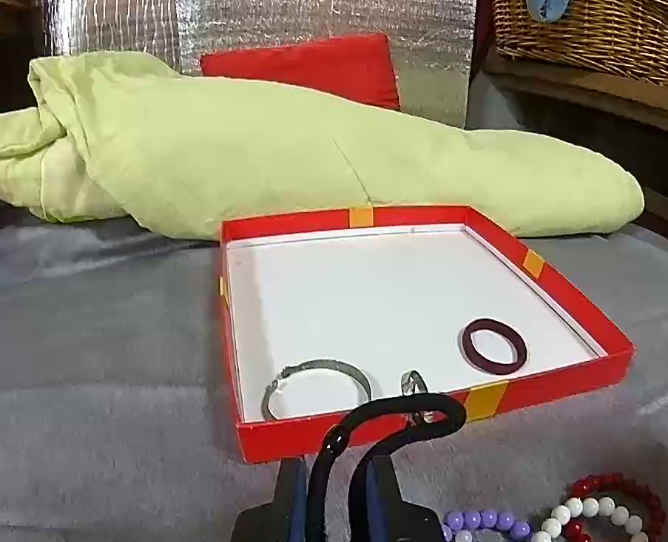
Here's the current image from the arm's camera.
Pixel (337, 385) vs pixel (284, 222): is the first one nearer the camera?
Answer: Yes.
How far is pixel (562, 421) from where the picture was taken in cm? A rough figure will do. Digits only.
Answer: 24
Estimate how far from the lens pixel (54, 316) is. Use cm. A rough figure will do. Digits only.
Answer: 35
